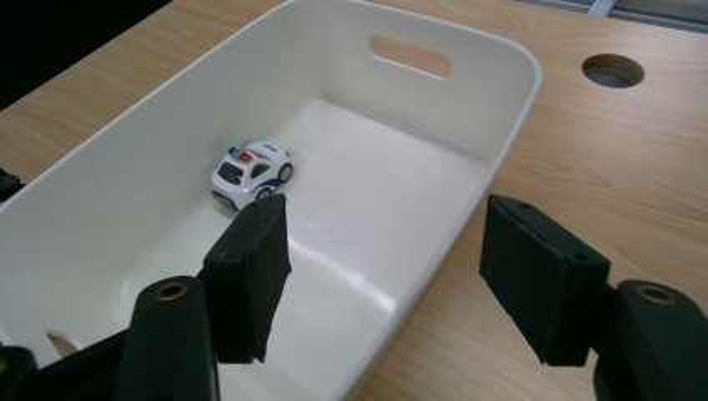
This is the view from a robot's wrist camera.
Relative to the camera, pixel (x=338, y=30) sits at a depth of 29 cm.
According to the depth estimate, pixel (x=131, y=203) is 24 cm from the camera.
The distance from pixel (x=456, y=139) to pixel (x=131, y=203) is 24 cm.
